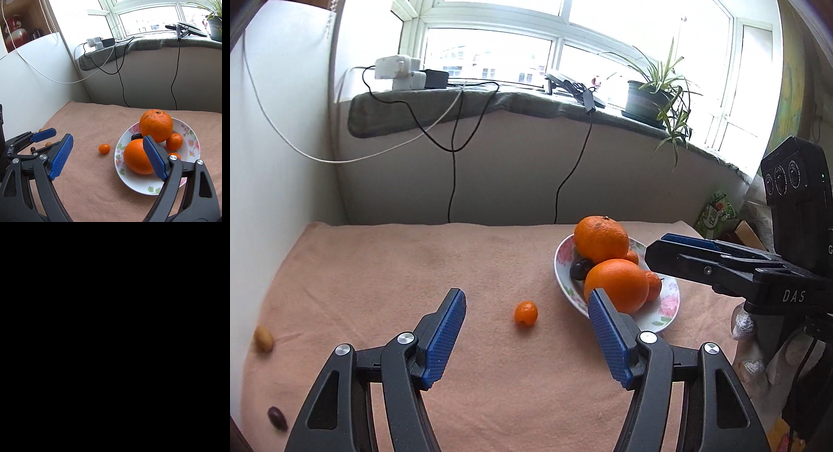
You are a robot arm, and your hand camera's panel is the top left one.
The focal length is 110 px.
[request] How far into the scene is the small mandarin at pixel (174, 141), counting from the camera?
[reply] The camera is 6.9 inches from the small mandarin at pixel (174, 141).
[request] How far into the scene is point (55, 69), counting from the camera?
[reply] The camera is 17.9 inches from point (55, 69).
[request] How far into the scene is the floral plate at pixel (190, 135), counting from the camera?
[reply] The camera is 6.9 inches from the floral plate at pixel (190, 135).
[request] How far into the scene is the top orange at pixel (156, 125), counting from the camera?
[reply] The camera is 7.0 inches from the top orange at pixel (156, 125).
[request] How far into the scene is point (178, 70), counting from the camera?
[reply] The camera is 12.2 inches from point (178, 70).
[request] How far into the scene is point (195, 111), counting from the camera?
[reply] The camera is 9.5 inches from point (195, 111).
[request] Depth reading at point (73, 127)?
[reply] Its depth is about 14.7 inches.
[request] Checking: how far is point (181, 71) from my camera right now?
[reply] Estimated at 12.0 inches.
